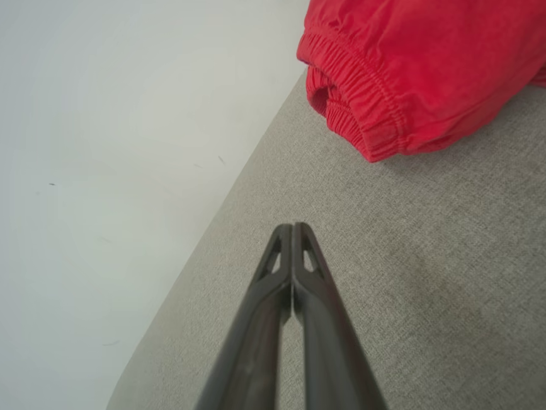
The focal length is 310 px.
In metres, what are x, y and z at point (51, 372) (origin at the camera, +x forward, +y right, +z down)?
(0.733, -0.519, 0.392)

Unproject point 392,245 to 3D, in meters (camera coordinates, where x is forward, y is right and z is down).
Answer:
(0.164, 0.066, 0.022)

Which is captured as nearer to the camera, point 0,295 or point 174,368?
point 174,368

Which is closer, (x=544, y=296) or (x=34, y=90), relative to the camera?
(x=544, y=296)

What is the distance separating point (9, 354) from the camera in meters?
0.69

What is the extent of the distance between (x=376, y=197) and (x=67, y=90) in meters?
0.51

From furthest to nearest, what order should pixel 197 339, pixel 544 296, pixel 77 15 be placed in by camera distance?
pixel 77 15
pixel 197 339
pixel 544 296

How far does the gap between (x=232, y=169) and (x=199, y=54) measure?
19.2cm

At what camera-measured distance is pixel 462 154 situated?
0.15 m

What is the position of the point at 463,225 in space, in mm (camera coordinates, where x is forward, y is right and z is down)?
(137, 89, 9)

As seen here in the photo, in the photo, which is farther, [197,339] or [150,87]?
[150,87]

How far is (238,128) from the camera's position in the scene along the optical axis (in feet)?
1.84

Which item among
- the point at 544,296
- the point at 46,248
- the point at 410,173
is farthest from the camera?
the point at 46,248

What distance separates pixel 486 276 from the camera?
0.12 metres

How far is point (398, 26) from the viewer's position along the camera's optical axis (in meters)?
0.12

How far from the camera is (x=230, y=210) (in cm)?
41.2

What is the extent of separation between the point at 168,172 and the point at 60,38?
236mm

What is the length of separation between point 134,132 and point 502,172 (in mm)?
534

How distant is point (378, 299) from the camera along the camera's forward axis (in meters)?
0.16

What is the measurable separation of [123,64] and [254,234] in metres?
0.37

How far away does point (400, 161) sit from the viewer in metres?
0.18

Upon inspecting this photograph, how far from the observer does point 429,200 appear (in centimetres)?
15.7

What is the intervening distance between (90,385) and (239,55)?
2.739 ft
